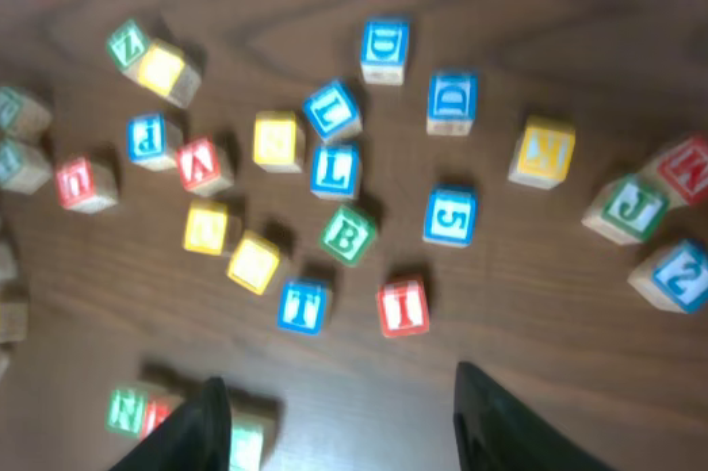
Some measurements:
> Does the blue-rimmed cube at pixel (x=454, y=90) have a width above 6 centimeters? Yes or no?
No
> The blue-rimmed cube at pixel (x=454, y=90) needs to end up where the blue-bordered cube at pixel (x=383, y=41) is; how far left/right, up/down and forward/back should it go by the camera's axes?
Left 4.5 centimeters, up 3.8 centimeters, forward 1.1 centimeters
